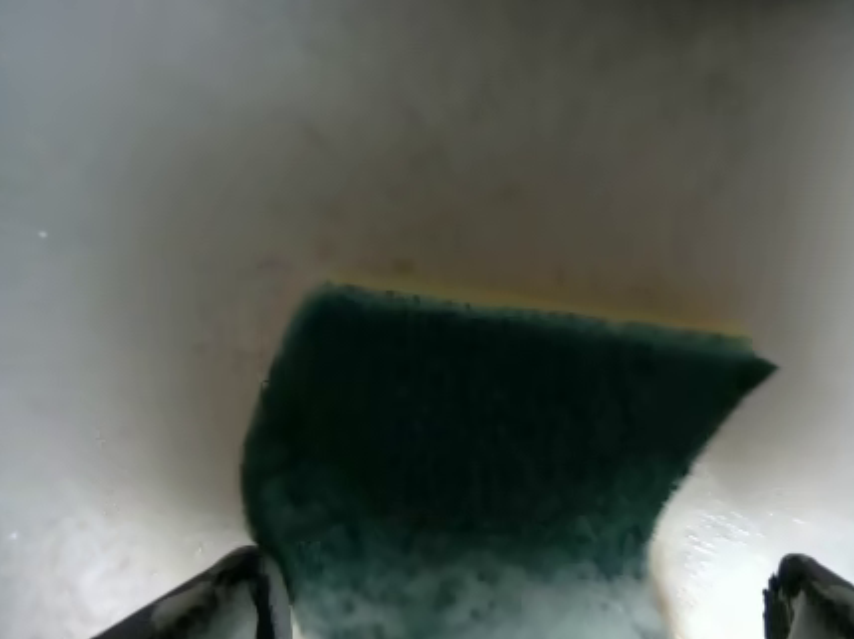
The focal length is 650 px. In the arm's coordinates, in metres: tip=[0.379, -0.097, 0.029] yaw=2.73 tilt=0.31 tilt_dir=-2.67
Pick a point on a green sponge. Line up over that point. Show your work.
Green sponge: at (476, 438)
Spot straight below the gripper: (514, 580)
Error right in the picture ≈ -0.005 m
Error up in the picture ≈ 0.024 m
Picture right, in the arm's axes = (cos(yaw), sin(yaw)) = (cos(2.73), sin(2.73)) = (-0.916, 0.400)
Picture up, in the arm's axes = (-sin(yaw), cos(yaw)) = (-0.400, -0.916)
Move = error right × picture right + error up × picture up = -0.005 × (-0.916, 0.400) + 0.024 × (-0.400, -0.916) = (-0.005, -0.024) m
Target = tip + move = (0.379, -0.097) + (-0.005, -0.024) = (0.374, -0.121) m
Distance to move = √((-0.005)² + (-0.024)²) = 0.025 m
Already lined up (within 0.02 m)? 0.025 ≥ 0.02, so no
